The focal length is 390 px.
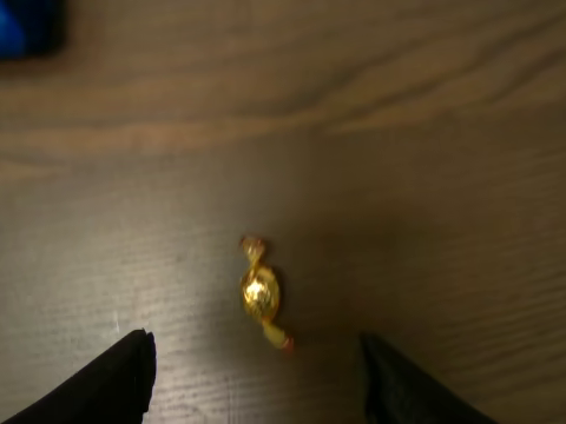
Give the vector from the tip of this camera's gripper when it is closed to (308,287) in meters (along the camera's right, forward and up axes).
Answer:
(0.019, 0.101, -0.008)

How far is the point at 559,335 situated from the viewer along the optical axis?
0.692 feet

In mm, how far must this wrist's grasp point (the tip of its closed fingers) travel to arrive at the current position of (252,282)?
86

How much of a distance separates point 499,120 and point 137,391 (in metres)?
0.231

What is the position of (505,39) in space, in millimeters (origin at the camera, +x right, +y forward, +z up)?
(130, 234, 101)

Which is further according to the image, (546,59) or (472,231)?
(546,59)

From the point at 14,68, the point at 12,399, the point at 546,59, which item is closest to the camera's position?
the point at 12,399

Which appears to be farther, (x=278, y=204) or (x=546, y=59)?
(x=546, y=59)

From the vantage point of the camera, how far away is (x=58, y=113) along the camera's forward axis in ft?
0.654

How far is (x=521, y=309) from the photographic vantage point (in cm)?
21.1

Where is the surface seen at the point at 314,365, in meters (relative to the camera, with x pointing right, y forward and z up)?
(0.016, 0.195, -0.078)

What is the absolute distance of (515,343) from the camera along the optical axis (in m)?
0.208

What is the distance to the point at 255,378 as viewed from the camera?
0.626 feet

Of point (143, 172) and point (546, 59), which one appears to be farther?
point (546, 59)

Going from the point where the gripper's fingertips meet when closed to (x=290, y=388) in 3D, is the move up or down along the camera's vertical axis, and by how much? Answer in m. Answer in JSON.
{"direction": "down", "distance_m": 0.057}

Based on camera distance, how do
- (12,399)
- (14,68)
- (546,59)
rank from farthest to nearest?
(546,59) > (14,68) > (12,399)

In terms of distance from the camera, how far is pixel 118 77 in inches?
8.11

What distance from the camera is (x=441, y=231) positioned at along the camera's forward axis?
0.213 metres

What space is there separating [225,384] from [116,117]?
0.151 metres

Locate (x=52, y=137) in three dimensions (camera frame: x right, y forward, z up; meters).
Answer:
(-0.122, 0.197, 0.040)

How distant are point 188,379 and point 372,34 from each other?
21.3 cm

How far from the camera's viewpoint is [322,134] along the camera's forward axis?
21.4 centimetres

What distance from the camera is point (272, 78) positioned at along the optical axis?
215mm

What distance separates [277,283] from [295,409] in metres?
0.063

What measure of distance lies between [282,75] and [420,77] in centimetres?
7.9

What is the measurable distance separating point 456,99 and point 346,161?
75 mm

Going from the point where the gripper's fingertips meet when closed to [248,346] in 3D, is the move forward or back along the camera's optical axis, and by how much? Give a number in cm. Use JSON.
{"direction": "forward", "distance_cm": 9.4}
